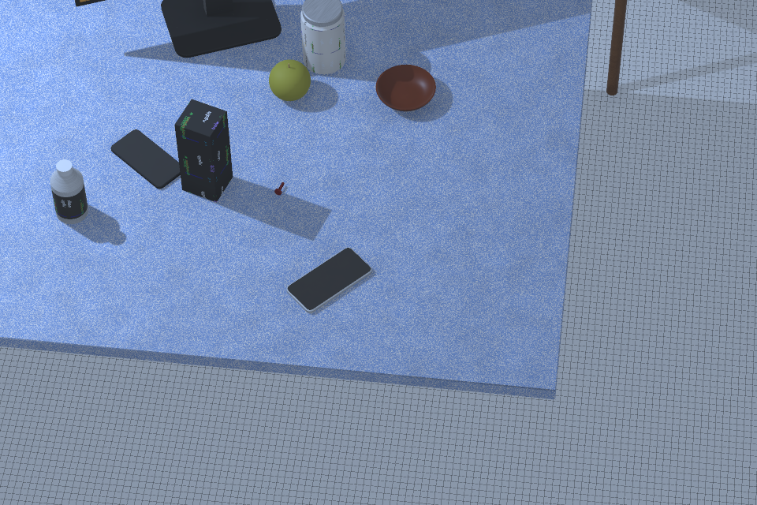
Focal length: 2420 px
[request] What's the distance between the bowl @ (405, 87) and pixel (710, 404), in m? Answer in JSON.
[reply] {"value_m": 1.13}
[request] How far does the box @ (203, 150) lie from the point of view of this shot, in m? Answer in JSON.
[reply] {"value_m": 4.51}
[request] Estimate, in the real 3D scene, the distance from the bottle @ (68, 193) to the jar @ (323, 35). I need it in m. Answer in JSON.
[reply] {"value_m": 0.60}
[request] Distance from pixel (341, 259) to the box @ (203, 150), in m? Answer in JSON.
[reply] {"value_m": 0.33}
[request] Estimate the true distance between pixel (65, 173) and pixel (31, 261). I need it in m. Answer in JSON.
[reply] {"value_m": 0.18}
[request] Work out how far pixel (346, 406) is from pixel (151, 321). I need it in m. Answer in JSON.
[reply] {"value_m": 1.03}
[request] Checking: how far is the bottle @ (68, 193) from my camera right now, in m? Answer in JSON.
[reply] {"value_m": 4.52}
